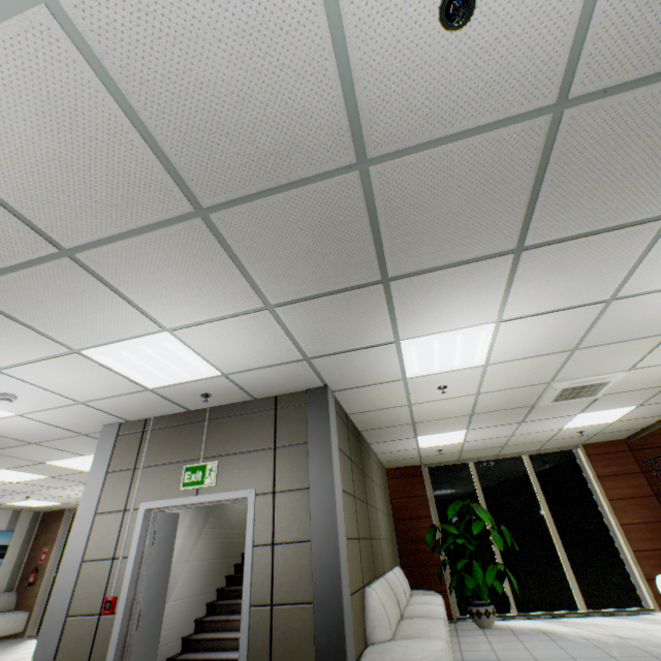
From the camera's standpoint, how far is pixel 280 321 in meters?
3.04

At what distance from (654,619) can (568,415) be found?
4063 mm

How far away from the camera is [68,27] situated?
4.24 feet

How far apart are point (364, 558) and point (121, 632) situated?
2.80 m

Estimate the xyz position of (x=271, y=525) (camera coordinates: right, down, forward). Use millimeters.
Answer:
(-649, 2127, 3611)

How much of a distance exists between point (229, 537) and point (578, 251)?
7786 millimetres

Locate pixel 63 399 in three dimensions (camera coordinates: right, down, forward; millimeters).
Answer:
(-3282, 844, 4062)

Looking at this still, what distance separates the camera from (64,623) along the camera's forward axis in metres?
3.62

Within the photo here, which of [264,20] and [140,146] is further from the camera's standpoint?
[140,146]

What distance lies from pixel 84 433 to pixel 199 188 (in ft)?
16.7

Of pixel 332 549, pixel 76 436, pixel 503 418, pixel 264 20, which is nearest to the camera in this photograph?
pixel 264 20

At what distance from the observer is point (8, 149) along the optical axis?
1634mm

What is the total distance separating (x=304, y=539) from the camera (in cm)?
346

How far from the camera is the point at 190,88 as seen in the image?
148cm

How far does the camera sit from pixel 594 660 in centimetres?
450

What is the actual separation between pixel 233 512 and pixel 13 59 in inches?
311

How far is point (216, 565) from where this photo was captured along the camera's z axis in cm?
637

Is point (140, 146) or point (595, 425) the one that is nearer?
point (140, 146)

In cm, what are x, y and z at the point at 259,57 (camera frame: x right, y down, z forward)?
(-30, -116, 140)

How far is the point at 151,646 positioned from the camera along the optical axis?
3730mm

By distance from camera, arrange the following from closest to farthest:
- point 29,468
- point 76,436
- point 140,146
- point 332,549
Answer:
point 140,146 → point 332,549 → point 76,436 → point 29,468

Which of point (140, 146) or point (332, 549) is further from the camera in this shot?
point (332, 549)

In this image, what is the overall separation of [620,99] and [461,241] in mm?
1013
